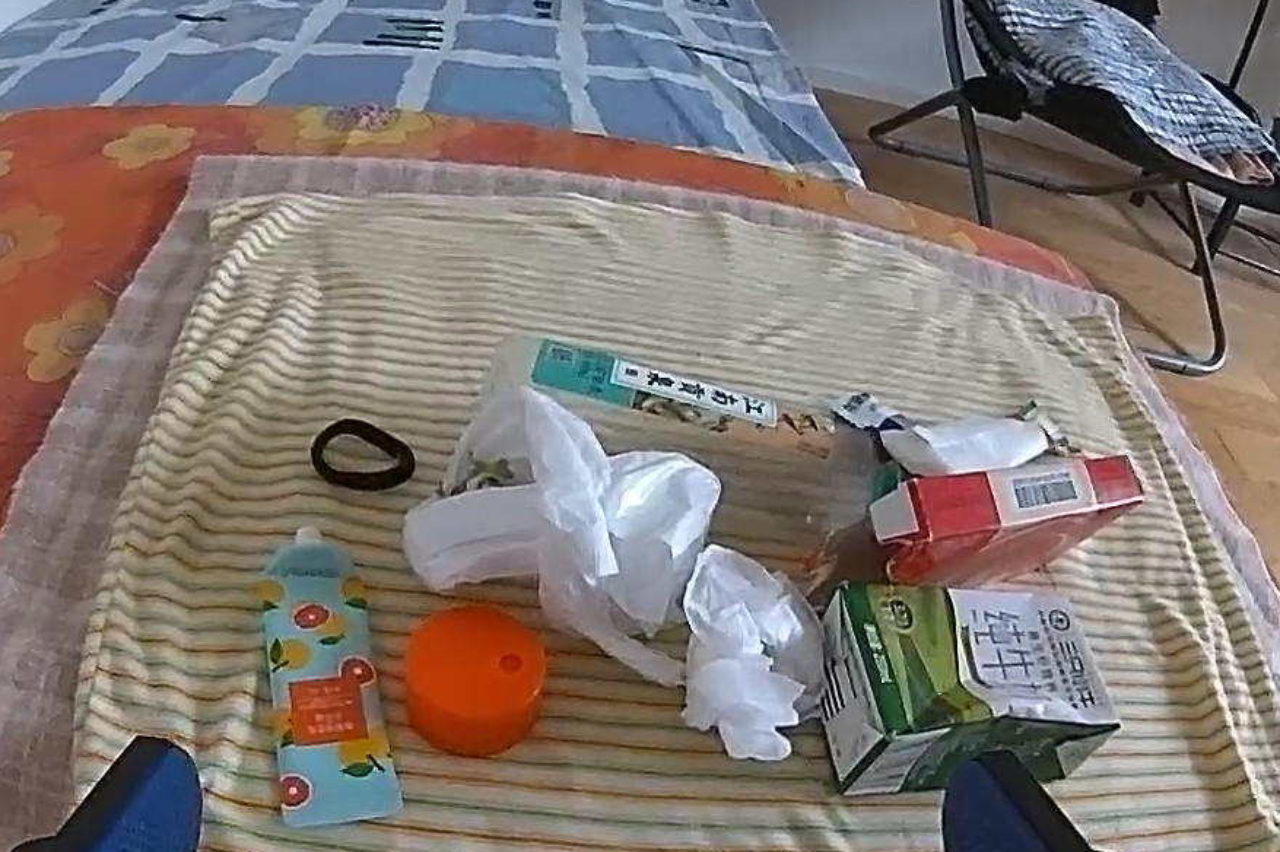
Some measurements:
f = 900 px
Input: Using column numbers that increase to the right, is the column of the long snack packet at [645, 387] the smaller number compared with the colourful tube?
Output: no
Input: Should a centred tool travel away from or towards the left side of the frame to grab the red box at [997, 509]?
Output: away from
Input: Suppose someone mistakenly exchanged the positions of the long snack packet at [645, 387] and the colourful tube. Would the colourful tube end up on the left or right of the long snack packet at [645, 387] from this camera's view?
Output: right
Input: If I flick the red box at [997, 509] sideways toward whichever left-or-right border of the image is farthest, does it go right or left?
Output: left
